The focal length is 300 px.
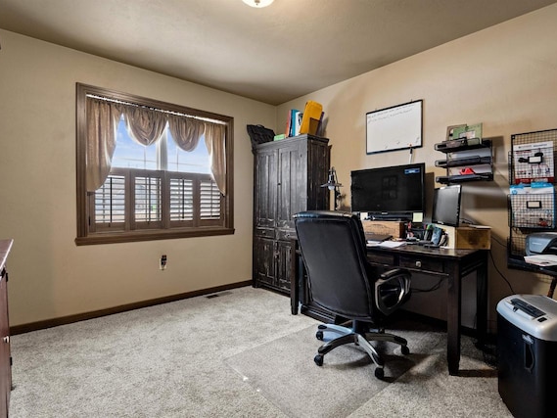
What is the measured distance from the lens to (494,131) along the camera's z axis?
2.47 m

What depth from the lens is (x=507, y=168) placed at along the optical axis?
2.39 meters

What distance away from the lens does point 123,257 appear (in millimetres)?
3342

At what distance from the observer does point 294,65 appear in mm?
3271

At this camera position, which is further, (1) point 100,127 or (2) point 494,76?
(1) point 100,127

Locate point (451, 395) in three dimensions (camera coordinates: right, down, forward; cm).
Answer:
(103, 111, 176)

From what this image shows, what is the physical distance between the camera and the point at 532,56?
2.28 meters

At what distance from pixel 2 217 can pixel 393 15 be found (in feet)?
12.1

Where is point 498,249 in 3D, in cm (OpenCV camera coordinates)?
(182, 33, 245)

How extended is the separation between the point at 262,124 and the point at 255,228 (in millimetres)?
1541

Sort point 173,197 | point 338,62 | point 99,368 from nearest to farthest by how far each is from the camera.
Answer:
1. point 99,368
2. point 338,62
3. point 173,197

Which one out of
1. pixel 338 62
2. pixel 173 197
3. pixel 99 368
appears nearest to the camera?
pixel 99 368

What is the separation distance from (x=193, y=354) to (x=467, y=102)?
3.11m

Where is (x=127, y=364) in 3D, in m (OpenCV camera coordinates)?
(-1.07, 1.11, 2.20)

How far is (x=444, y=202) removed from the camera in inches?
98.2

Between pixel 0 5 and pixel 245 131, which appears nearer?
pixel 0 5

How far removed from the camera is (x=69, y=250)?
3036 mm

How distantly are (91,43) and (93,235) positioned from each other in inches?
73.0

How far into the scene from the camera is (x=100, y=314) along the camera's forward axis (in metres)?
3.17

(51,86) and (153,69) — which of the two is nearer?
(51,86)

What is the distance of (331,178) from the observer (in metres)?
3.52

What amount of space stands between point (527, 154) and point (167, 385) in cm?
304

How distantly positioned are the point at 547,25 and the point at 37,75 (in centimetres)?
428
